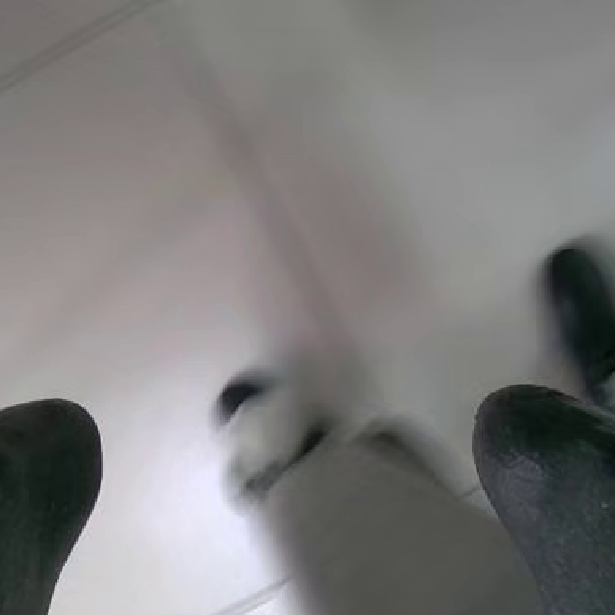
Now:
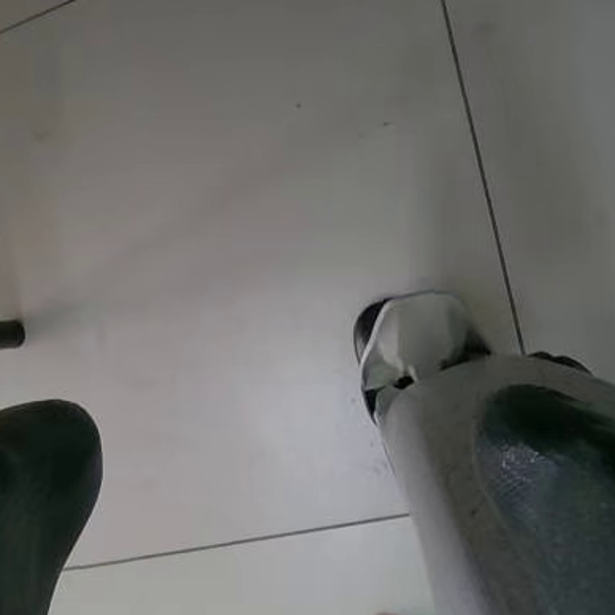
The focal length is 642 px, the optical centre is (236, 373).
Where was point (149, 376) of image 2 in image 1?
hidden
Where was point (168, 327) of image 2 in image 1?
hidden
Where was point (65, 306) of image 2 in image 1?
out of view
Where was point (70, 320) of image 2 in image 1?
out of view
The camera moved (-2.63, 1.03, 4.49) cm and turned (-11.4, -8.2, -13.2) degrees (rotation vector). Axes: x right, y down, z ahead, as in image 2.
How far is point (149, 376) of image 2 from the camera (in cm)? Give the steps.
Match in image 1: hidden, so can't triangulate
Depth ≈ 64.3 cm
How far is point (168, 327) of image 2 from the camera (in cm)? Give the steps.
Match in image 1: hidden, so can't triangulate
Depth ≈ 63.2 cm
